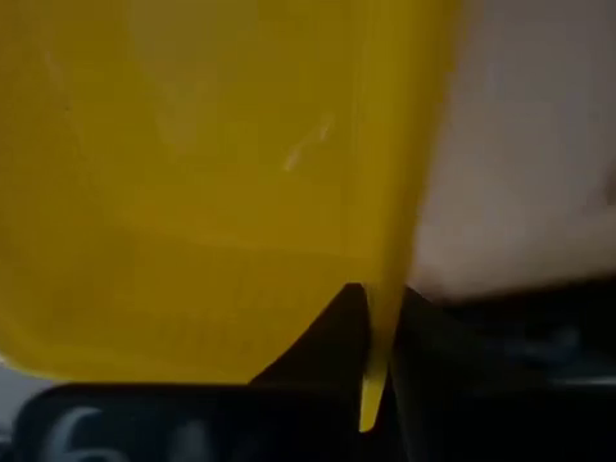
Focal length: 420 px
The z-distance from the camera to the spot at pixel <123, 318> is 0.16 metres.
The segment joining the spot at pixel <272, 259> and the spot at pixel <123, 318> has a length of 0.06 metres.
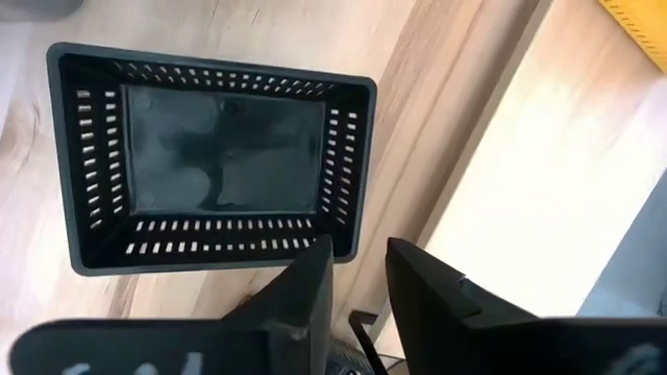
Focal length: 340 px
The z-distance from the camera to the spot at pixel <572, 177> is 0.29 metres.
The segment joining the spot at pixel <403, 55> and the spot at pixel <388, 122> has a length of 0.05 metres.
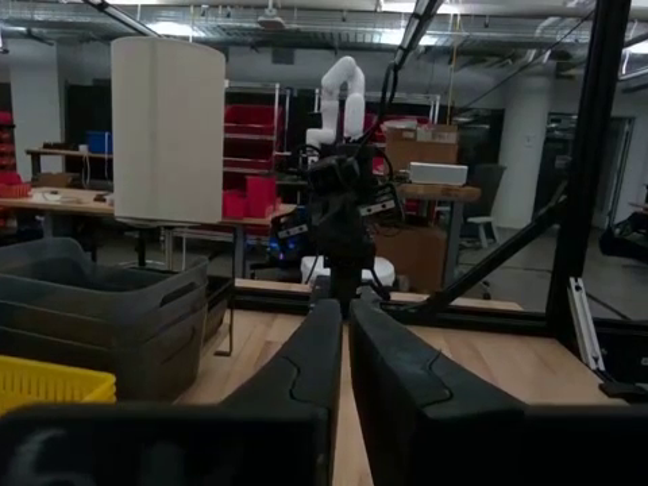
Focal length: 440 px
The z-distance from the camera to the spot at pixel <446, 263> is 2.70 metres.
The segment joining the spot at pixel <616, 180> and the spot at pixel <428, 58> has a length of 2.43 metres.
